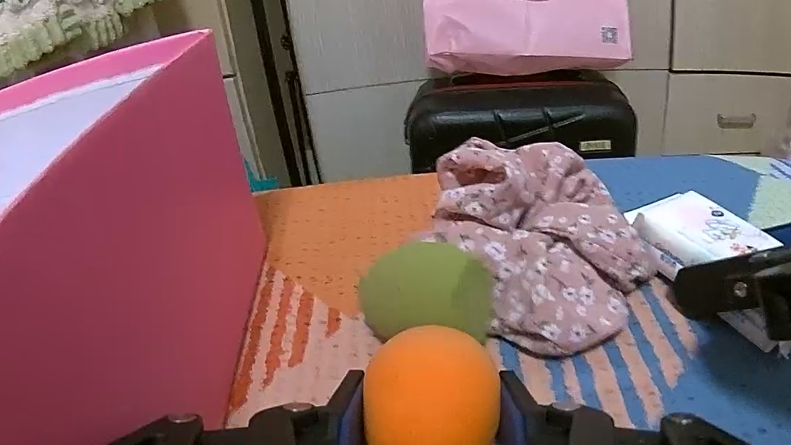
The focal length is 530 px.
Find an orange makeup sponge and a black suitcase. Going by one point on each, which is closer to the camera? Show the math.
Orange makeup sponge: at (430, 393), depth ~ 12.4 cm
Black suitcase: at (581, 110), depth ~ 73.9 cm
Compare the depths: 12.4 < 73.9
Closer to the camera: orange makeup sponge
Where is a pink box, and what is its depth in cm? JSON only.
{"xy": [58, 252], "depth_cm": 9.0}
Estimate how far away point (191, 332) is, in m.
0.156
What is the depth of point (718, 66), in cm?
89.7
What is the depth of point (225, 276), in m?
0.192
